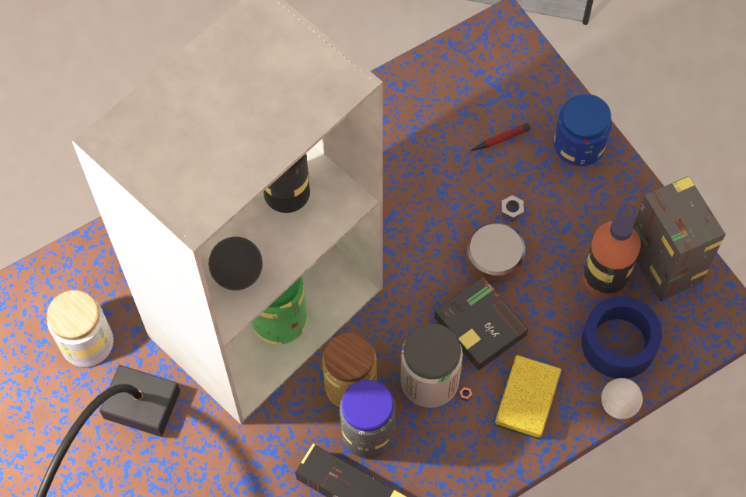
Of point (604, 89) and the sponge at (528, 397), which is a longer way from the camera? Point (604, 89)
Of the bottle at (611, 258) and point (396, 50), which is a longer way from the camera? Point (396, 50)
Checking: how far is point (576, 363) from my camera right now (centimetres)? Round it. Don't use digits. Two hundred eleven centimetres
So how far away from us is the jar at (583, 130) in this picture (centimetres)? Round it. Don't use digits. Two hundred seventeen centimetres
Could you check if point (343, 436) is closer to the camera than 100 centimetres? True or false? False
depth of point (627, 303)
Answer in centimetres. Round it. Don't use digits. Two hundred ten centimetres
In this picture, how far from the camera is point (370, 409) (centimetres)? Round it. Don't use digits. One hundred ninety-five centimetres
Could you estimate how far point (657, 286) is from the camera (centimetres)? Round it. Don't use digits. Two hundred fourteen centimetres
